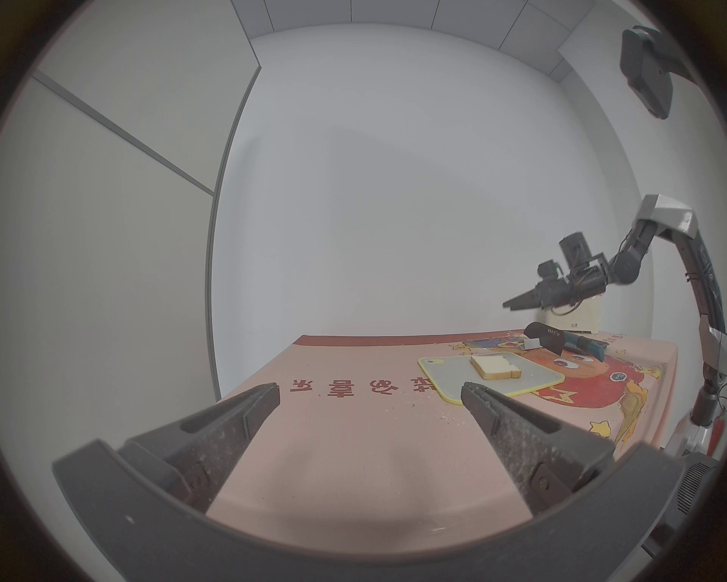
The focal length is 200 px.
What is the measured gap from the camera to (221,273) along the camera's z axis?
2.155ft

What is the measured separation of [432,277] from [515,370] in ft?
1.437

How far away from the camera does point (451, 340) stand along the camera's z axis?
589 millimetres

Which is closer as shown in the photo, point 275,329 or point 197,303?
point 197,303

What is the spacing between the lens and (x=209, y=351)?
40.1 centimetres

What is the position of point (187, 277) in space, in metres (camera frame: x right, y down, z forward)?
(-0.380, -0.028, 0.332)

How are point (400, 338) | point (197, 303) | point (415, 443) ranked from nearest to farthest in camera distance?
1. point (415, 443)
2. point (197, 303)
3. point (400, 338)

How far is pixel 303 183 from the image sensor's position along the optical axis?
2.194 feet

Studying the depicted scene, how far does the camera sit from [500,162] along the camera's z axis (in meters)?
0.696

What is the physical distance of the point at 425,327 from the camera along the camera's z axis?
68.1 centimetres

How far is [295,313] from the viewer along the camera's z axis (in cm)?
66.6

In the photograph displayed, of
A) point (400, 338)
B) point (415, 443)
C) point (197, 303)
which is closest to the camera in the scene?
point (415, 443)

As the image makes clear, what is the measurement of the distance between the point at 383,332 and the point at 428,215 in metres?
0.452

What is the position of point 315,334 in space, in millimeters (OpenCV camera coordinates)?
(-172, 153, 669)

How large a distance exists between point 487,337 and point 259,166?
42.55 inches

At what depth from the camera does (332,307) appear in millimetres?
671

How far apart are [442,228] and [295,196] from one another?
0.553 meters

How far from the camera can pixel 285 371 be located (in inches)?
13.93

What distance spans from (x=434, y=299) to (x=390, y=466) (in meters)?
0.597

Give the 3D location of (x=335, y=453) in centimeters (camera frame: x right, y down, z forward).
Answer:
(-2.9, 16.1, 16.0)

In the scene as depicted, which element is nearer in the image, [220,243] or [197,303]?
[197,303]

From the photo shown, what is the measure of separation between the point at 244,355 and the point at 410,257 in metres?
0.717

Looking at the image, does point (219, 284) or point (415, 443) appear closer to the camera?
point (415, 443)
